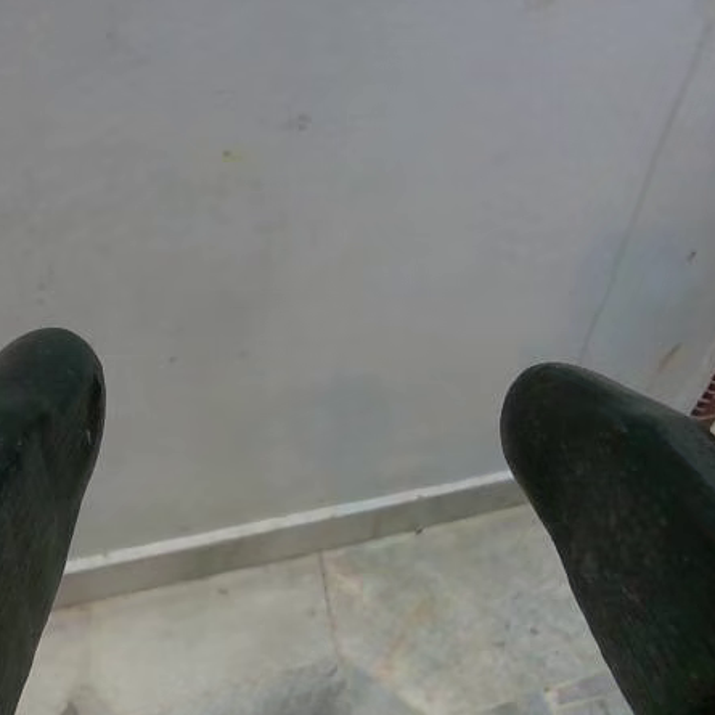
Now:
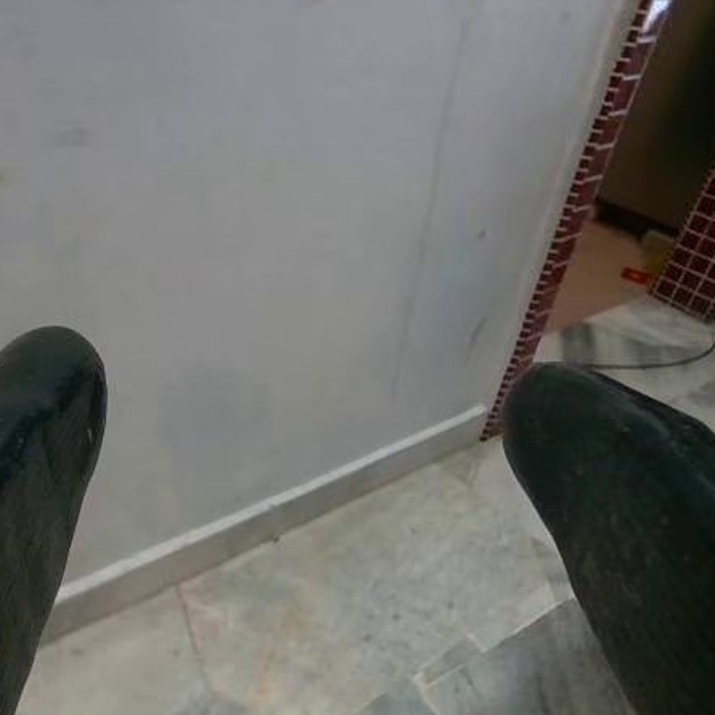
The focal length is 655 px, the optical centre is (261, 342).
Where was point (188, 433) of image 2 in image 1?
[354, 409]
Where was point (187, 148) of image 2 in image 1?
[397, 138]
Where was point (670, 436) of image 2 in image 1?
on the gripper
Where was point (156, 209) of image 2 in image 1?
[360, 193]
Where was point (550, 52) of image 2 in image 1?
out of view
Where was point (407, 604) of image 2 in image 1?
[547, 622]
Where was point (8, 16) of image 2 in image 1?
[262, 10]
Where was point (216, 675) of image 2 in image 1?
[346, 642]
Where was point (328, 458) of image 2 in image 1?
[485, 461]
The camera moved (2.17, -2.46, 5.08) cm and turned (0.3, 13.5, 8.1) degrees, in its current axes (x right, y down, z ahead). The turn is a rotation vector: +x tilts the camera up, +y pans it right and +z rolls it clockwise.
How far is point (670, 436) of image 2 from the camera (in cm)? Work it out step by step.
In image 1: it moves with the camera, so can't triangulate
Estimated depth ~ 7.2 cm
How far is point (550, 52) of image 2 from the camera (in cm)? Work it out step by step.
In image 1: out of view, so can't triangulate
Estimated depth ~ 86.7 cm
